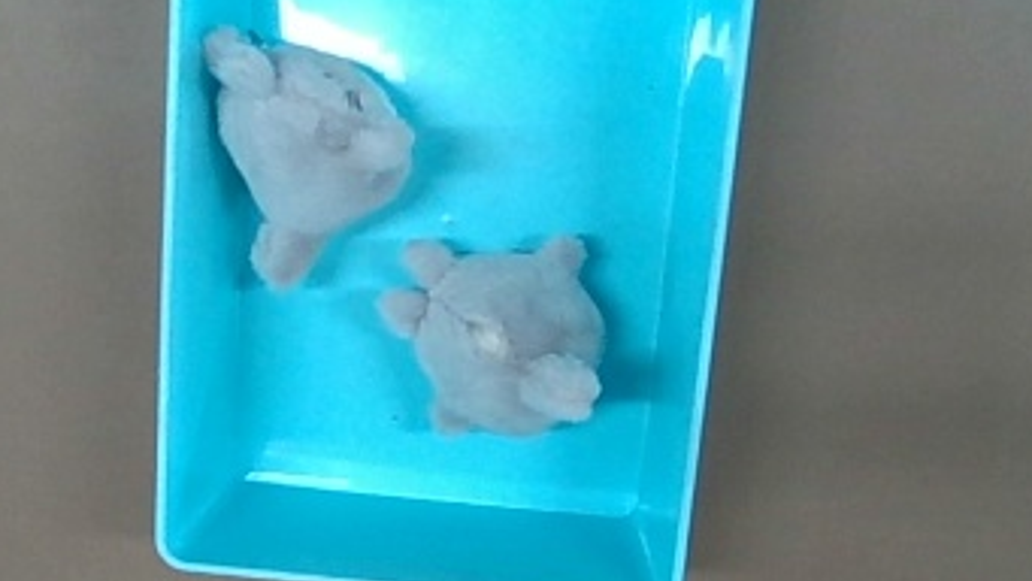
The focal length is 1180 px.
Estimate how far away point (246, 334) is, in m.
0.630
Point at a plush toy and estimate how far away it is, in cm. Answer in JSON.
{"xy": [319, 140], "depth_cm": 52.4}
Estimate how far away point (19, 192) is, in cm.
62.5
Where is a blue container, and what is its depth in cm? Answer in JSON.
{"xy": [549, 13], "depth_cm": 58.3}
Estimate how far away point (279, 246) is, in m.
0.562
